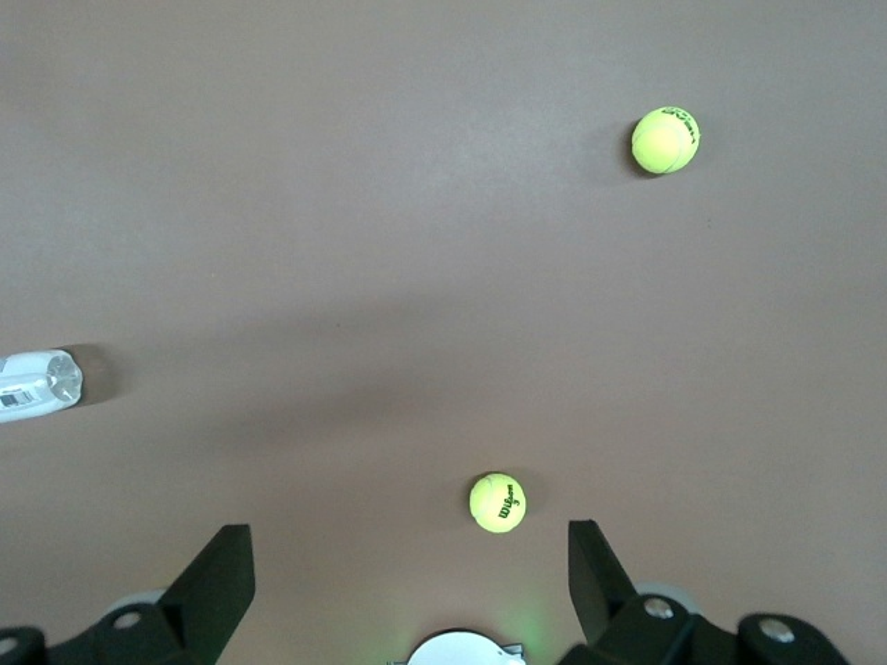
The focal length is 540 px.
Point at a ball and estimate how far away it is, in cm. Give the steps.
Position in the image: (667, 135)
Opposite edges: (643, 117), (688, 162)
Span in the image = sqrt((688 - 643)^2 + (162 - 117)^2) = 64 px
Real span: about 6.8 cm
Depth = focal length * real span / span in the image = 540 * 6.8 / 64 = 57.4 cm
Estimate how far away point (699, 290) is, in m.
0.636
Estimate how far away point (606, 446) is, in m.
0.677
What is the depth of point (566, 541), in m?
0.706
